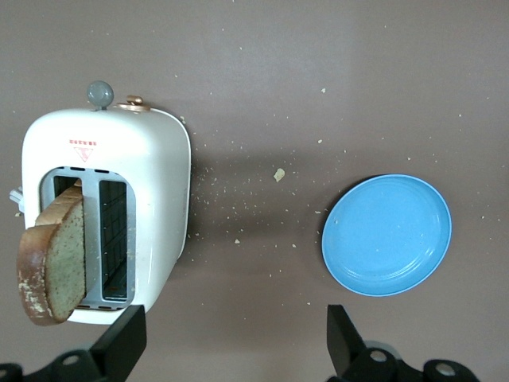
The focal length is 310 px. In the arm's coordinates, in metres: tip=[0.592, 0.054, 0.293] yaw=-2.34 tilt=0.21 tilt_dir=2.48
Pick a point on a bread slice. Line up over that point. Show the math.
Bread slice: at (54, 263)
Going straight down, the gripper lands at: (244, 177)
Error right in the image ≈ -0.154 m
Error up in the image ≈ -0.015 m
Image right, in the arm's axes = (cos(yaw), sin(yaw)) = (cos(-2.34), sin(-2.34)) = (-0.696, -0.718)
Image up, in the arm's axes = (-sin(yaw), cos(yaw)) = (0.718, -0.696)
Move = error right × image right + error up × image up = -0.154 × (-0.696, -0.718) + (-0.015) × (0.718, -0.696) = (0.096, 0.121) m
New position = tip + move = (0.592, 0.054) + (0.096, 0.121) = (0.688, 0.175) m
Length of the move = √(0.096² + 0.121²) = 0.154 m
Lined up already (within 0.02 m)? 0.154 ≥ 0.02, so no
